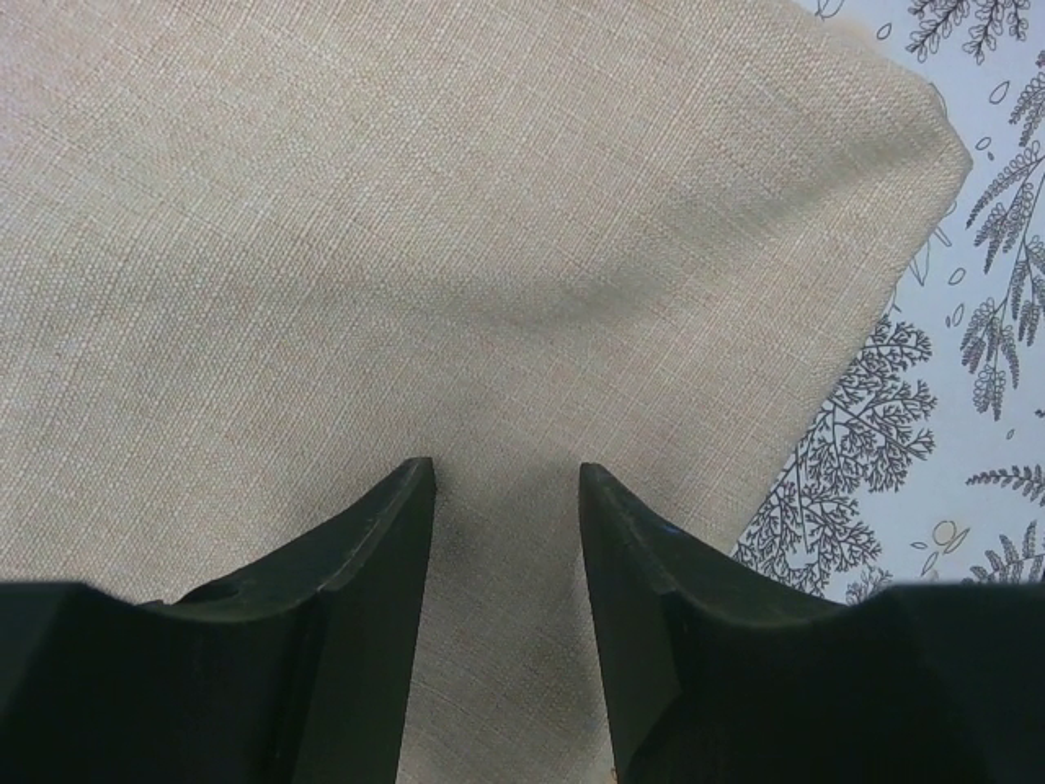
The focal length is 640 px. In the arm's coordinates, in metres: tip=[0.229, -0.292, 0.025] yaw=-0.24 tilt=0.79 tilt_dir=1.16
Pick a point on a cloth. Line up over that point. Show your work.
Cloth: at (513, 240)
Where the gripper would land: (501, 471)
Error right in the picture ≈ 0.001 m
Error up in the picture ≈ 0.054 m
Picture right, in the arm's axes = (cos(yaw), sin(yaw)) = (cos(-0.24), sin(-0.24)) = (0.971, -0.238)
Picture up, in the arm's axes = (-sin(yaw), cos(yaw)) = (0.238, 0.971)
Move = error right × picture right + error up × picture up = 0.001 × (0.971, -0.238) + 0.054 × (0.238, 0.971) = (0.014, 0.052) m
Goal = tip + move = (0.229, -0.292) + (0.014, 0.052) = (0.243, -0.240) m
Distance to move = √(0.014² + 0.052²) = 0.054 m
Lined up before moving (within 0.02 m)? 0.054 ≥ 0.02, so no
